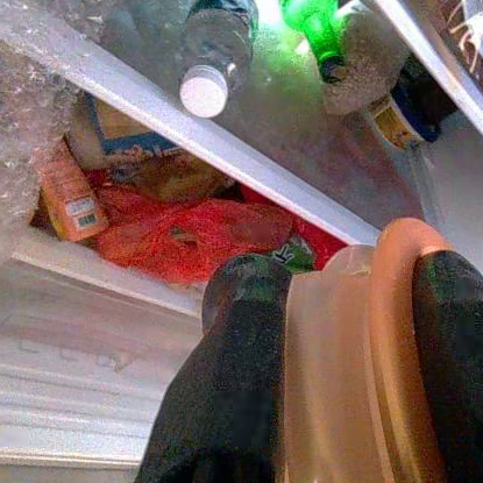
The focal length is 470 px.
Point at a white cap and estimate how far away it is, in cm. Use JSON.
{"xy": [205, 85], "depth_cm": 30.2}
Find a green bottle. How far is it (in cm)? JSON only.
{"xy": [309, 1], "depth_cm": 51.9}
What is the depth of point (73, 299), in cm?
49.7
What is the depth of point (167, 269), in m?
0.493
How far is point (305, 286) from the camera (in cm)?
9.5
